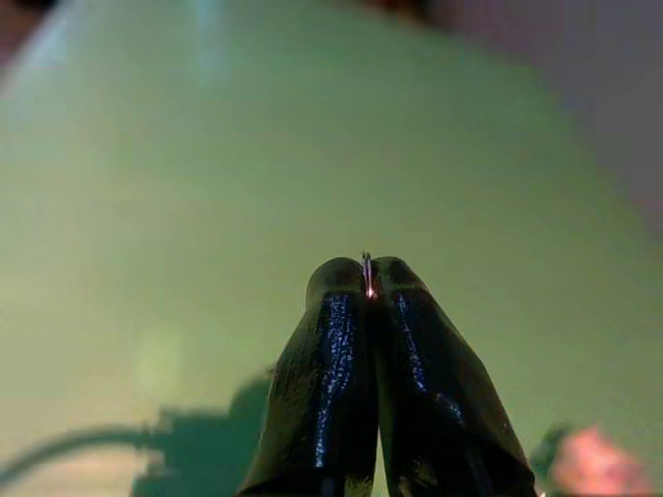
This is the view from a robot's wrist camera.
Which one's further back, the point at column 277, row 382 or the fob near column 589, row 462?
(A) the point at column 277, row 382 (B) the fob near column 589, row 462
(B) the fob near column 589, row 462
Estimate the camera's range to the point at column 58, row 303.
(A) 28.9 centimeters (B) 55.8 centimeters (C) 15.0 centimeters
(C) 15.0 centimeters
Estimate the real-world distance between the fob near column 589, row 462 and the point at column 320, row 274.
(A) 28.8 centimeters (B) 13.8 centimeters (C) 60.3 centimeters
(B) 13.8 centimeters
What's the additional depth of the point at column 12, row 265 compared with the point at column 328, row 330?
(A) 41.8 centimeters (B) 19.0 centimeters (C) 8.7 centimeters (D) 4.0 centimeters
(C) 8.7 centimeters
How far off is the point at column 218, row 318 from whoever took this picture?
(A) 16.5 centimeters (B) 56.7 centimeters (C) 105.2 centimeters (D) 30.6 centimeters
(A) 16.5 centimeters
